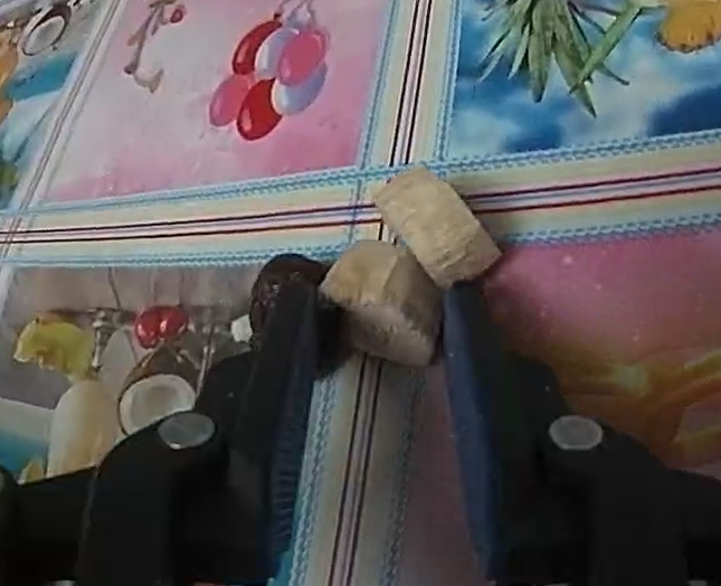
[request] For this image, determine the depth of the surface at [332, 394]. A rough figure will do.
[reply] Estimated at 6 inches.
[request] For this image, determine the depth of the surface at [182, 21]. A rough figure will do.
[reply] Estimated at 9 inches.
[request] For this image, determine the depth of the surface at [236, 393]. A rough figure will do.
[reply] Estimated at 4 inches.
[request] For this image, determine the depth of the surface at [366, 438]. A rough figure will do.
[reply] Estimated at 5 inches.
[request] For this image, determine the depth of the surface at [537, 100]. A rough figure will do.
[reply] Estimated at 6 inches.
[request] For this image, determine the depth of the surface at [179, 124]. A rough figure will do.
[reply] Estimated at 8 inches.
